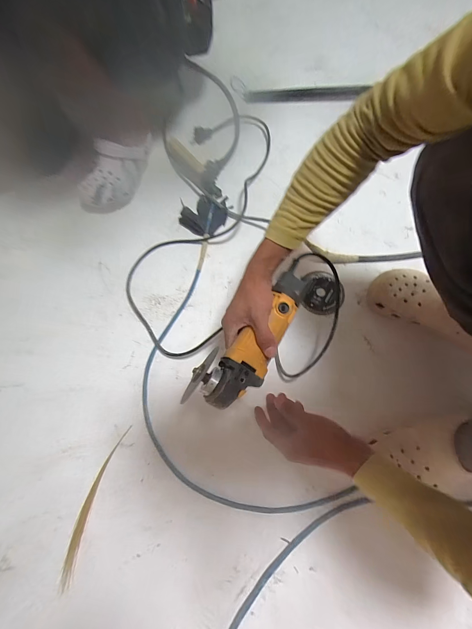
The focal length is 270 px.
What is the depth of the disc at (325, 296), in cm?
57.9
